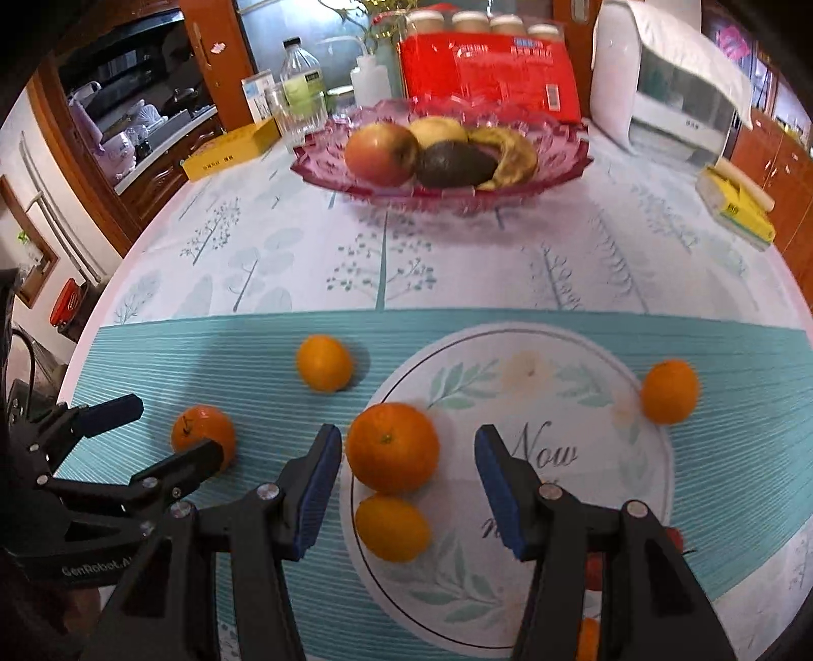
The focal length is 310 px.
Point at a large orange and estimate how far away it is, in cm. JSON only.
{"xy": [394, 448], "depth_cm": 13.3}
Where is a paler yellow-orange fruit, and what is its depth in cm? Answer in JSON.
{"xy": [391, 526], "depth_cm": 12.2}
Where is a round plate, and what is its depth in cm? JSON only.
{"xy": [563, 407], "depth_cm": 16.6}
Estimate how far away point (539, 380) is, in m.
0.177
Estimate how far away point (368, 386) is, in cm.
18.8
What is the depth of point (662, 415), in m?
0.136
